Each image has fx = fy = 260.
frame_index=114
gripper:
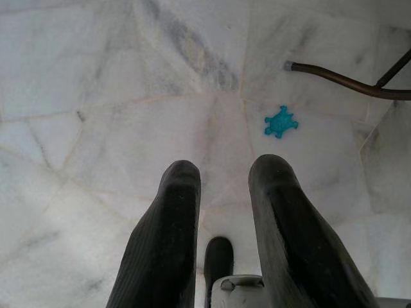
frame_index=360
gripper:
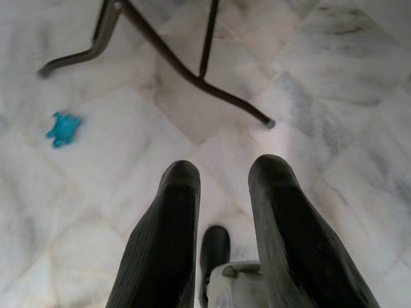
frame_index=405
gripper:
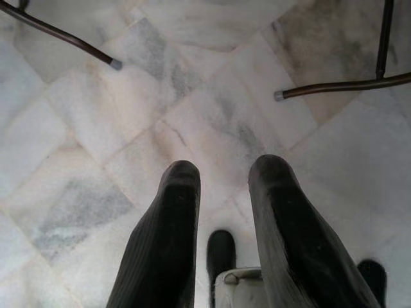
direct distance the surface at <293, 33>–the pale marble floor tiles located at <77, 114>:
25.2 inches
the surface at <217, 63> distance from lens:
28.8 inches
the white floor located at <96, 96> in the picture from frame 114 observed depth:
27.2 inches
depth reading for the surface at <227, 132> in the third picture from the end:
27.3 inches
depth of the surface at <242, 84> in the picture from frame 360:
29.4 inches
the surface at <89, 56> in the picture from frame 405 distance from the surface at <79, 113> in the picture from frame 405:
6.5 inches
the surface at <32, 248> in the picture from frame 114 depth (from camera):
25.0 inches
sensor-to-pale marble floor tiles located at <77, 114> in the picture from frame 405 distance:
27.9 inches
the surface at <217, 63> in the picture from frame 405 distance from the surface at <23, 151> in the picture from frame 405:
22.5 inches
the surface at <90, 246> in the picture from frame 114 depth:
25.2 inches
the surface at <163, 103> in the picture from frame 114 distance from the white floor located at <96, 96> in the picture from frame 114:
6.9 inches
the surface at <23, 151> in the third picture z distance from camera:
27.4 inches
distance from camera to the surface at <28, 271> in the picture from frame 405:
26.0 inches
